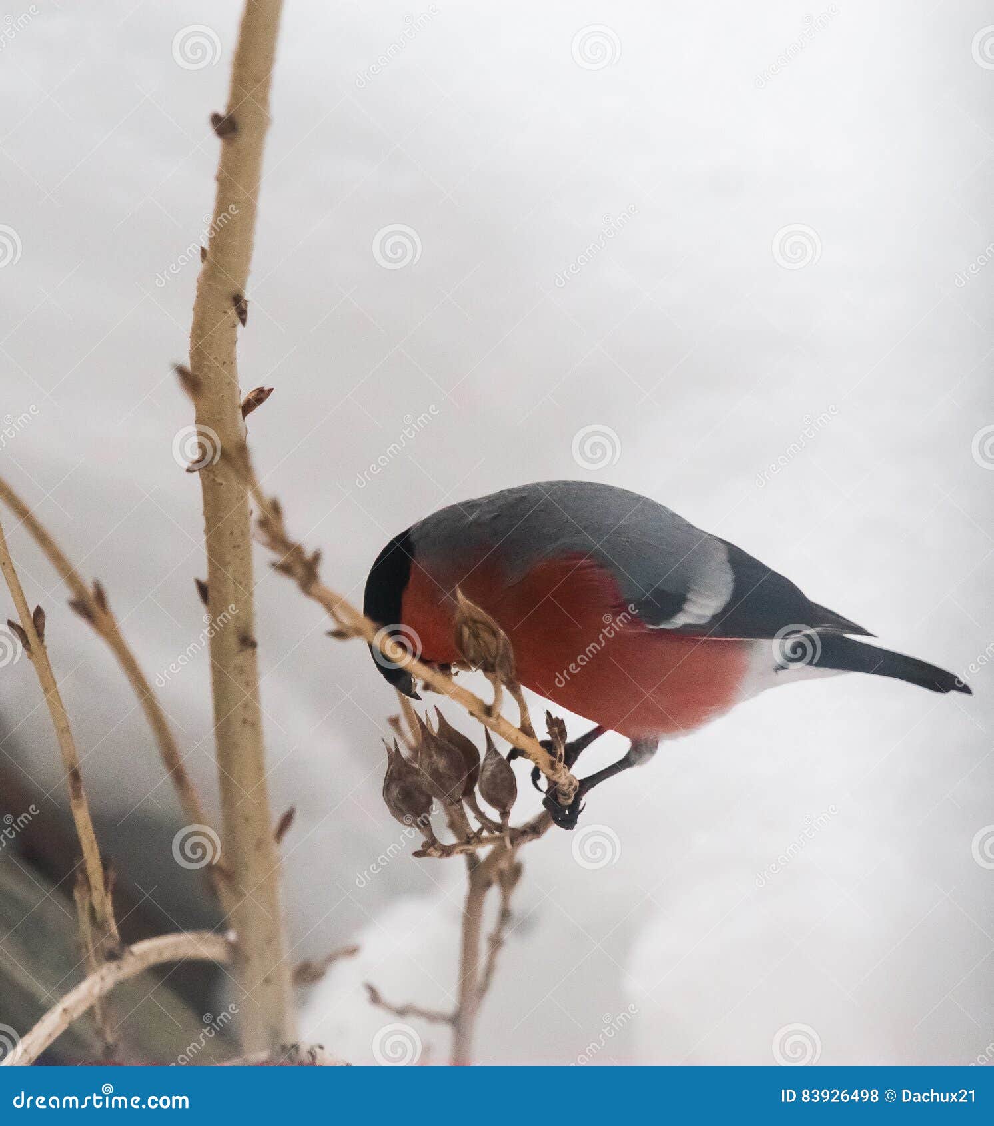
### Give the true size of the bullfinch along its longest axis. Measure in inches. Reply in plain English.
My estimate is 5.7 in.

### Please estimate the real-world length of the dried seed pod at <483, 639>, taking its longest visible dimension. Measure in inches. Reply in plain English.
About 1.0 in.

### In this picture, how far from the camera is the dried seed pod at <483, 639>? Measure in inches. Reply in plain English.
Roughly 14.6 in.

